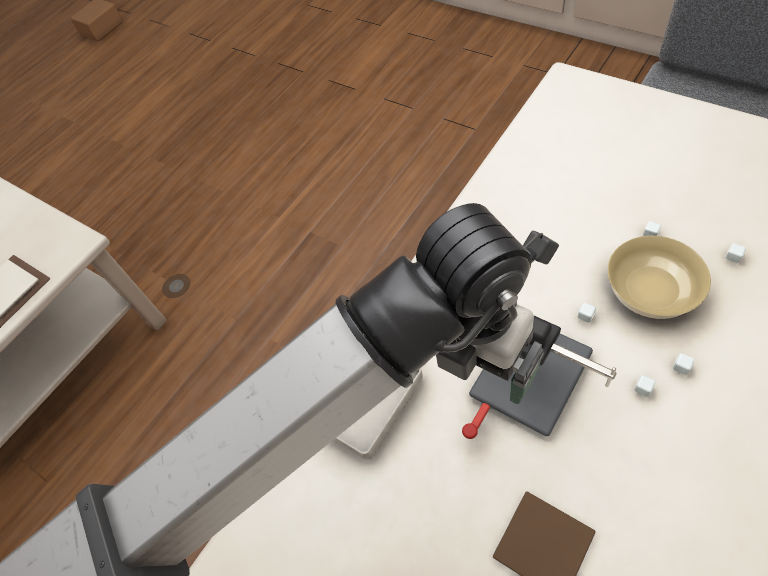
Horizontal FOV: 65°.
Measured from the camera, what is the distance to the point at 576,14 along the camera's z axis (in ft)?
7.903

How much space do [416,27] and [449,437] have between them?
88.94 inches

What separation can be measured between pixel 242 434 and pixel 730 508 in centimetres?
67.0

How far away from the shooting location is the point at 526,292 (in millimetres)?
1003

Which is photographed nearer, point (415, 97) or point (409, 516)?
point (409, 516)

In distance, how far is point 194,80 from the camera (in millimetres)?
2683

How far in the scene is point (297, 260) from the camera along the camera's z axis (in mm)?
2063

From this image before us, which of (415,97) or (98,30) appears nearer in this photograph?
(415,97)

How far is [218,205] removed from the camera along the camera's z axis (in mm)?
2251

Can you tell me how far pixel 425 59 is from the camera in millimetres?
2552

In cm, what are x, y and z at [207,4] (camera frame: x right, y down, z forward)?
(-87.8, -141.0, 300.3)

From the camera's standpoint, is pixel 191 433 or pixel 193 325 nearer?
pixel 191 433

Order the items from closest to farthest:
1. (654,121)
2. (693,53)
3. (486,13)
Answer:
(654,121)
(693,53)
(486,13)

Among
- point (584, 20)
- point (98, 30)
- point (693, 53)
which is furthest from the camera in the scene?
point (98, 30)

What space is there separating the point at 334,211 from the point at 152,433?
0.945m

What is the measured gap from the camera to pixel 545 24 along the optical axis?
2.533m

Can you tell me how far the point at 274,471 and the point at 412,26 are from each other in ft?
8.434

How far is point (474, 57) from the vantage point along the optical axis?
2517 mm

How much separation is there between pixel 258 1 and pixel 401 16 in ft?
2.454

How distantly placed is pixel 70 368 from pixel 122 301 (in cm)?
24.1

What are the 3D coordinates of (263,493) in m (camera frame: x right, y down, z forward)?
(-0.101, 0.172, 0.506)

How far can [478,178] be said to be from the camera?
45.32 inches

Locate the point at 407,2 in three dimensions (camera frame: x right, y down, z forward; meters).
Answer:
(0.109, -1.319, 2.790)
